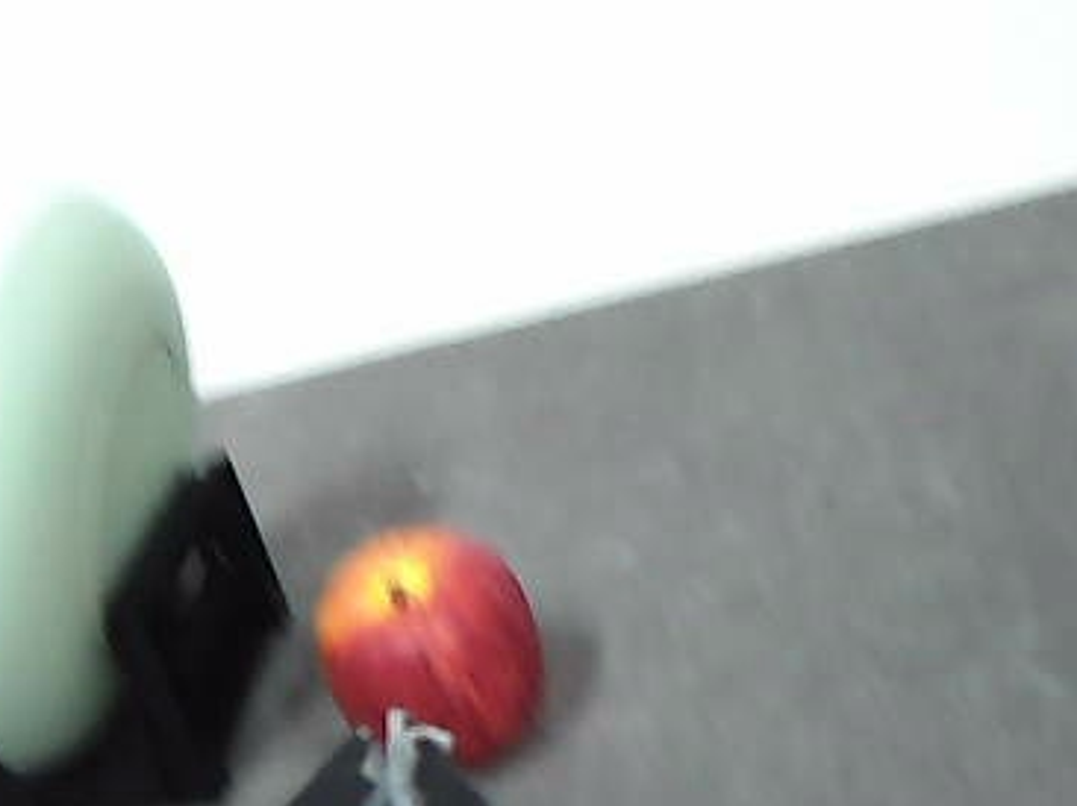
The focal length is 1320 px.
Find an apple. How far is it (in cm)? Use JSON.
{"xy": [422, 619], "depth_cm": 40.5}
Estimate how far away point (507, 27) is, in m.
0.71
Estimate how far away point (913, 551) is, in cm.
46.2
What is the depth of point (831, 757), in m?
0.39
